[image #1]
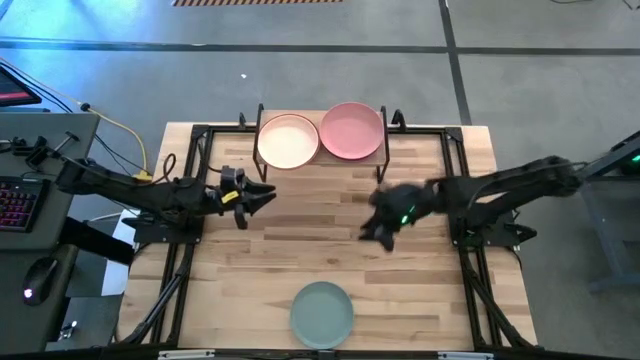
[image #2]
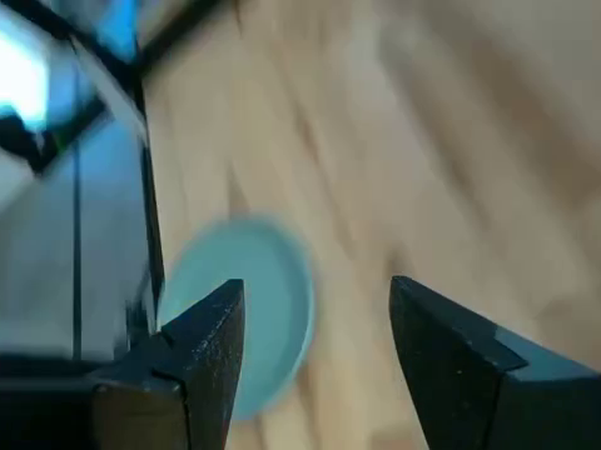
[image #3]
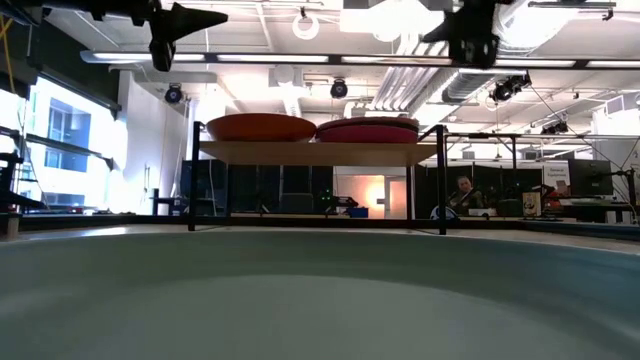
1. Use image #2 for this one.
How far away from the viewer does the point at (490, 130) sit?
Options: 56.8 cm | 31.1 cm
31.1 cm
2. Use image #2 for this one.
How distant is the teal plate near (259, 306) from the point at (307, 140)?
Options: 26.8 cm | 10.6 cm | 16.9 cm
16.9 cm
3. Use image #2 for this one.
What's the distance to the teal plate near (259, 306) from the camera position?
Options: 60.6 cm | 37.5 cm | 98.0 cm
37.5 cm
